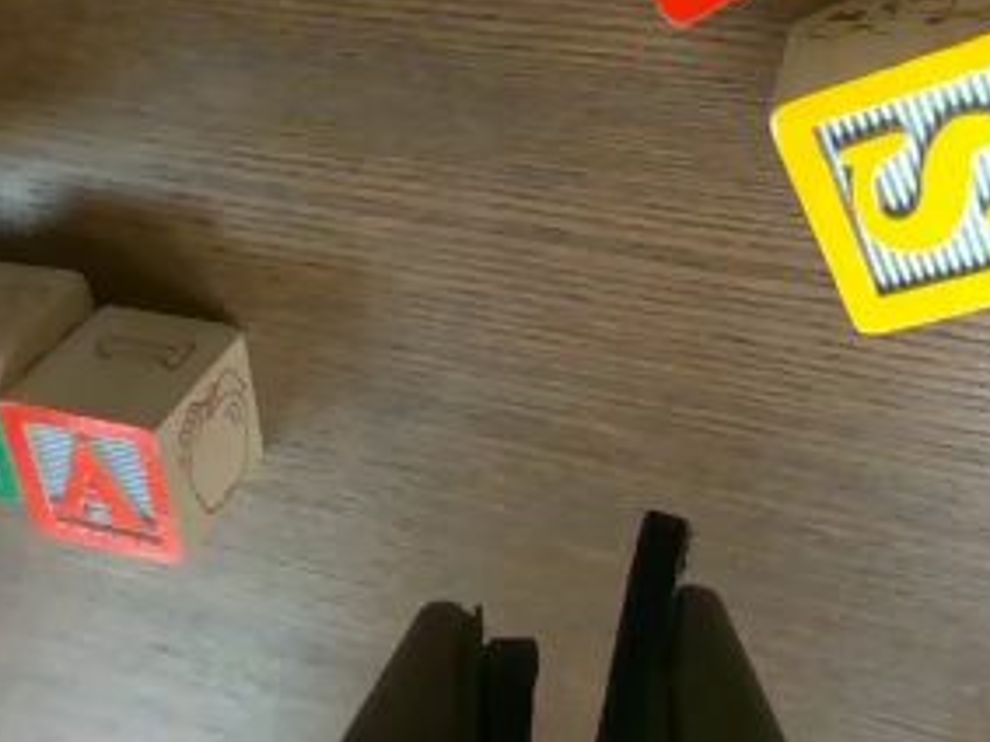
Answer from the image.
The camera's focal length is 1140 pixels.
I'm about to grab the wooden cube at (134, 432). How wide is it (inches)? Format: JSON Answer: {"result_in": 1.8}
